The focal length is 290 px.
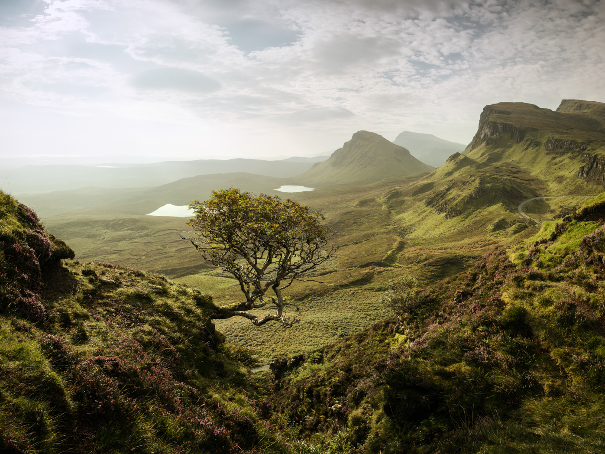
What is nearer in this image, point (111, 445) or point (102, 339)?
point (111, 445)

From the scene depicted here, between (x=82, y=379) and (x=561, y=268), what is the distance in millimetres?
18139

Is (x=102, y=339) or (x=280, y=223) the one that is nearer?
(x=102, y=339)

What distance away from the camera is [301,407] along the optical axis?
14.8 metres

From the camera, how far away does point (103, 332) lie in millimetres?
12041

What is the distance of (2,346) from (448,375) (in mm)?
12565

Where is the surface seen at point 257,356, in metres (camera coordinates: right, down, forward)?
(-3.17, 10.08, 23.30)

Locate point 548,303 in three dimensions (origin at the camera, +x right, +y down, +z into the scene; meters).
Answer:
(9.84, 3.08, 10.13)

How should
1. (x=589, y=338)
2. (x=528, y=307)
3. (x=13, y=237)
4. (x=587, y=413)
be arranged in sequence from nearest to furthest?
(x=587, y=413) < (x=589, y=338) < (x=528, y=307) < (x=13, y=237)

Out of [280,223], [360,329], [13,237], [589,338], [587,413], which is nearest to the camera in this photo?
[587,413]

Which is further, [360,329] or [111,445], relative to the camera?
[360,329]

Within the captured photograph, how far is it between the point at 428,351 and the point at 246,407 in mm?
7969

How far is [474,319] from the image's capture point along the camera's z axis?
11.4 metres

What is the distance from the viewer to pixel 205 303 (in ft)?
64.3

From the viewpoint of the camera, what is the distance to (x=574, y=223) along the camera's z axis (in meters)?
13.8

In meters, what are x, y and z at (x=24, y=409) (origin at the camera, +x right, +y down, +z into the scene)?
(-5.25, 3.55, 6.55)

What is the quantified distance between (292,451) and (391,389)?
4192mm

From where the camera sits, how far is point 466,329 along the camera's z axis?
36.9 feet

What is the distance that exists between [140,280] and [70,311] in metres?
6.57

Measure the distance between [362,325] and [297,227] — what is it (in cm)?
1841

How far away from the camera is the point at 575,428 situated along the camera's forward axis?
6.47m

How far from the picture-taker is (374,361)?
16.4 m

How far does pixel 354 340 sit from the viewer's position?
2167 centimetres
